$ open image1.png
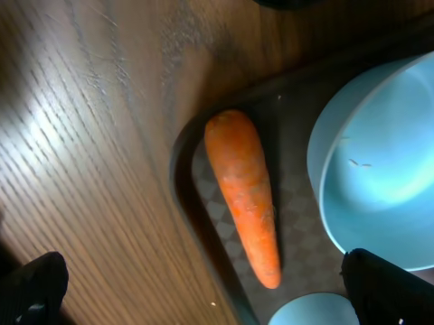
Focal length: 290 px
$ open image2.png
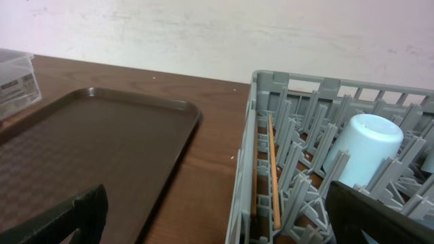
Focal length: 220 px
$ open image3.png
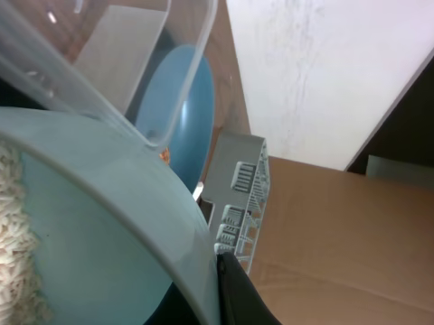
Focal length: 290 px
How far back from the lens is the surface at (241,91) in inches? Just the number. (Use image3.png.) 30.4
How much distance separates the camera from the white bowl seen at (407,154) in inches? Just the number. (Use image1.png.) 7.5
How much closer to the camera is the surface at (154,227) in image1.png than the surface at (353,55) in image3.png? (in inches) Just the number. 14.3
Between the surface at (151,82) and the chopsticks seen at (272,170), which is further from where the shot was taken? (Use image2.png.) surface at (151,82)
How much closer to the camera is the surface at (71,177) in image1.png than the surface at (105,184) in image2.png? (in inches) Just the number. 5.0
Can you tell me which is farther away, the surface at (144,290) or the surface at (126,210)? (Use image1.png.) surface at (144,290)
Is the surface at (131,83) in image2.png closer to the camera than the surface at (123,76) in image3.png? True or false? false
